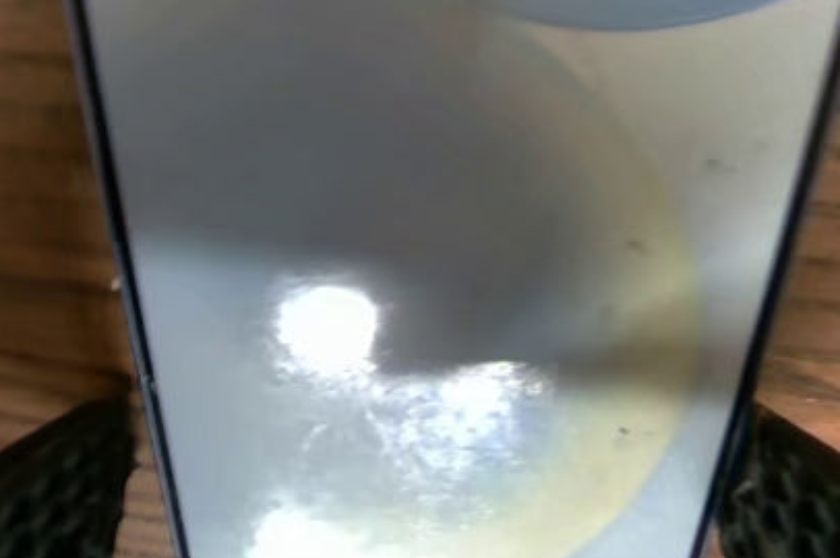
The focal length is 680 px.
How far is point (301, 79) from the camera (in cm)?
7.4
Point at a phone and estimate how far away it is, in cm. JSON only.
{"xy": [464, 46], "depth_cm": 7.2}
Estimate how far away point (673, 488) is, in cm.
10.1
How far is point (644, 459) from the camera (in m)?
0.098
